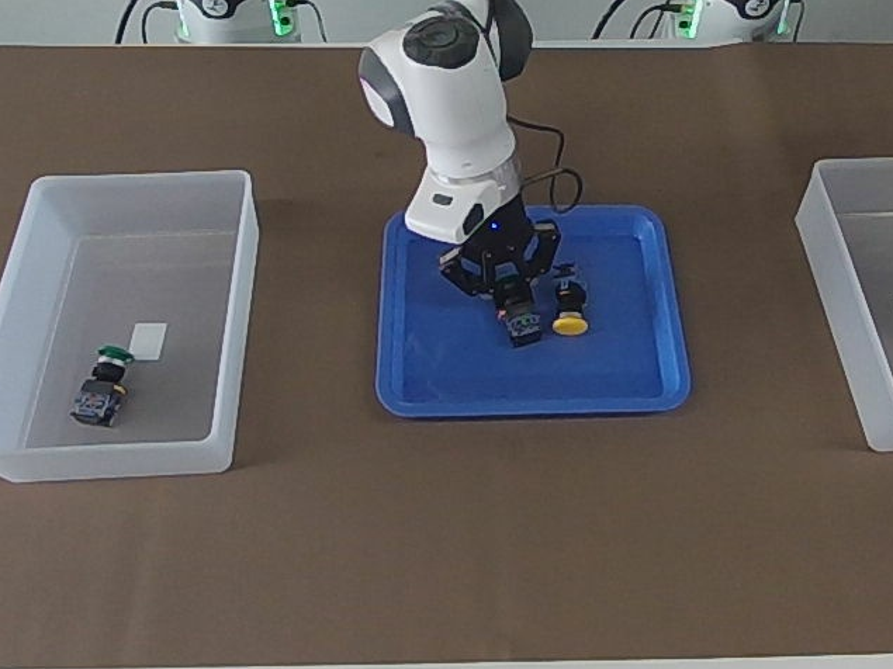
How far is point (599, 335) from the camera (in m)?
0.975
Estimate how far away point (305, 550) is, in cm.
83.2
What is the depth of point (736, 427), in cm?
91.8
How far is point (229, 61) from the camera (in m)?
1.217
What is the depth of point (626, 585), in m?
0.823
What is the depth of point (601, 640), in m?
0.791
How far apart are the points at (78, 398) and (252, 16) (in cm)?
66.2
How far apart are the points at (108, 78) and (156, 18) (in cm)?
24.2
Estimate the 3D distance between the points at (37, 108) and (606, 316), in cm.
80.2
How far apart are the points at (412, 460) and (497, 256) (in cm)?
22.8
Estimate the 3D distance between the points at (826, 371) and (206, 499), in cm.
66.9
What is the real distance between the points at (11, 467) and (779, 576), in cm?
76.1
